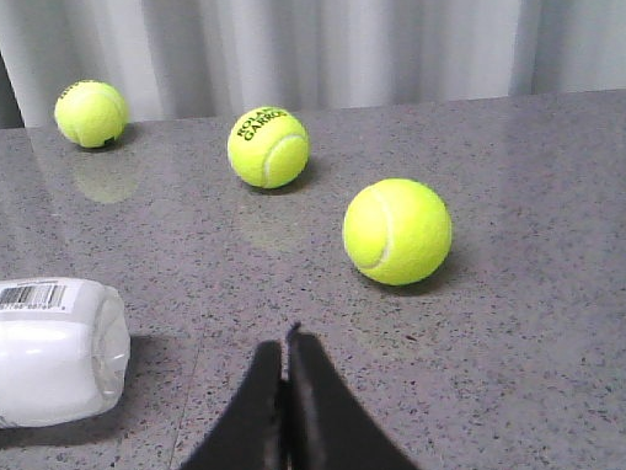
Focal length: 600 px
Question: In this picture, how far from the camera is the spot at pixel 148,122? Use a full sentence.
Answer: From the viewpoint of this photo, the spot at pixel 148,122 is 654mm away.

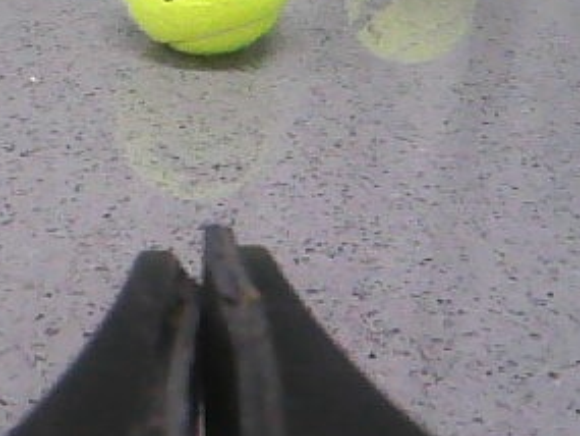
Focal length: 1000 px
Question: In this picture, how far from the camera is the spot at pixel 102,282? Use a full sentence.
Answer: From the viewpoint of this photo, the spot at pixel 102,282 is 255mm away.

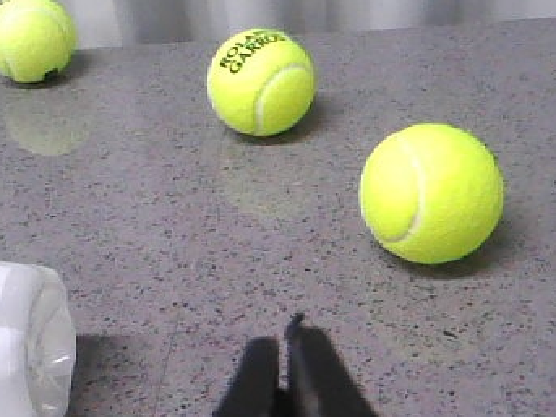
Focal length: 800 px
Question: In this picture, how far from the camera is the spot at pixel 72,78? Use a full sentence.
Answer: From the viewpoint of this photo, the spot at pixel 72,78 is 615mm away.

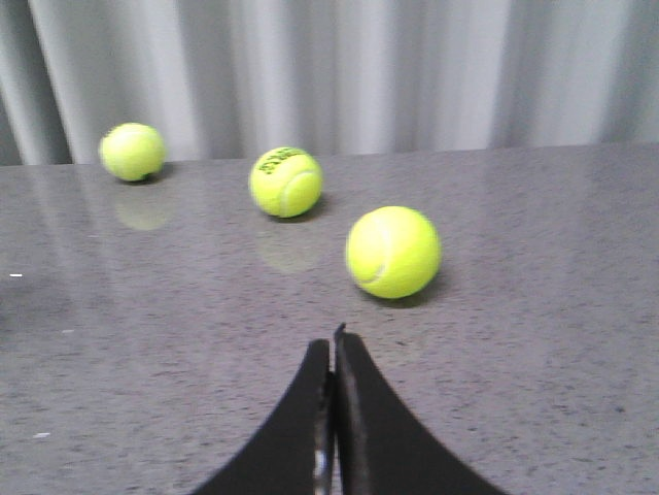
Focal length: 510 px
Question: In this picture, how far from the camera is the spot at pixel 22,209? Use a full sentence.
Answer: From the viewpoint of this photo, the spot at pixel 22,209 is 543mm away.

